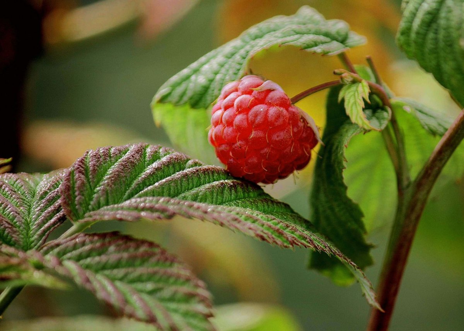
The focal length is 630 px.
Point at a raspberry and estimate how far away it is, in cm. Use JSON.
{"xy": [260, 131], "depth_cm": 10.7}
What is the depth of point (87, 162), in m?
0.099
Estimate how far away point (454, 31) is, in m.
0.106
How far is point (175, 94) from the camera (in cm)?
11.9
